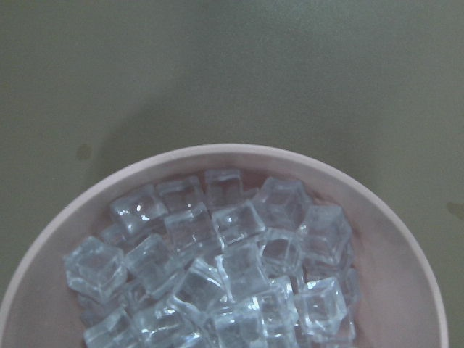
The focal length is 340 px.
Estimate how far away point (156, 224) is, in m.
0.179
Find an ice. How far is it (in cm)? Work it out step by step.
Pixel: (96, 268)
Edges: (67, 255), (123, 282)
Size in the image = sqrt((123 - 67)**2 + (282 - 255)**2) = 62 px
True size ~ 3.1 cm
Distance from the camera = focal length * true size / size in the image = 340 * 3.1 / 62 = 17.0 cm
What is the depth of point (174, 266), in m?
0.173
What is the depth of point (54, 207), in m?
0.231
